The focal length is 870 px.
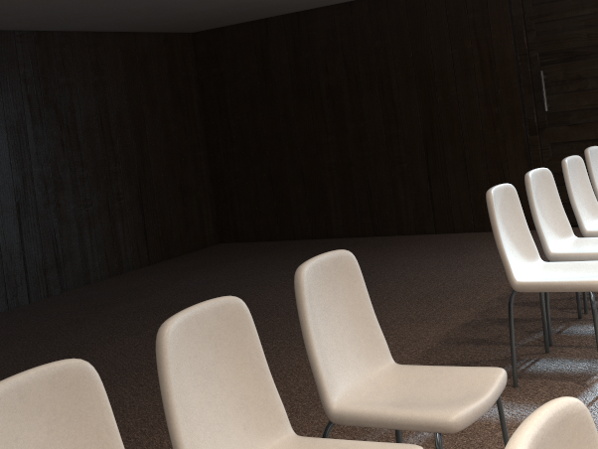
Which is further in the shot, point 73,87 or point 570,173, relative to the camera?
point 73,87

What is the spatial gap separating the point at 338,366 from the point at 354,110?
6.34 m

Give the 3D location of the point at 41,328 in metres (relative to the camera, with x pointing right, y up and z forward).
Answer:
(-1.95, -0.77, 7.00)

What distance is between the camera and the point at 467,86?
324 inches

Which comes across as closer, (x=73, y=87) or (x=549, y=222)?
(x=549, y=222)

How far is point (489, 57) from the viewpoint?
804 centimetres

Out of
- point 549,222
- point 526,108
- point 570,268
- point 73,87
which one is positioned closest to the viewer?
point 570,268

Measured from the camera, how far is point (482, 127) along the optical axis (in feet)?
27.0

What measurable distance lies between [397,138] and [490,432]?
5.45m

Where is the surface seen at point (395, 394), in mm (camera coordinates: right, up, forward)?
(308, -530, 2819)

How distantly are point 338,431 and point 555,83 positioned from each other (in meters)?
4.98

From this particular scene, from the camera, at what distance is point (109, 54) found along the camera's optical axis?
29.5 ft

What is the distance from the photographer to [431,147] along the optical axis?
337 inches

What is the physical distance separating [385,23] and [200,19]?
190cm

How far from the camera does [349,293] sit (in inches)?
118

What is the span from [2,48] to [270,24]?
2.81 metres

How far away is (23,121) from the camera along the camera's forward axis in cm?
813

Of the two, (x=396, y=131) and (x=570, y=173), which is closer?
(x=570, y=173)

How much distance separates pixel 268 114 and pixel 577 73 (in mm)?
3480

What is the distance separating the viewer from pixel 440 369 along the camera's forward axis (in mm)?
2931

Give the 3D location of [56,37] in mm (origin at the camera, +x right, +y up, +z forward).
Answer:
(-2328, 1803, 8430)

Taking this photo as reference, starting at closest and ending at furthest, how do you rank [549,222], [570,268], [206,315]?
1. [206,315]
2. [570,268]
3. [549,222]

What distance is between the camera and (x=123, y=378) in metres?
5.22
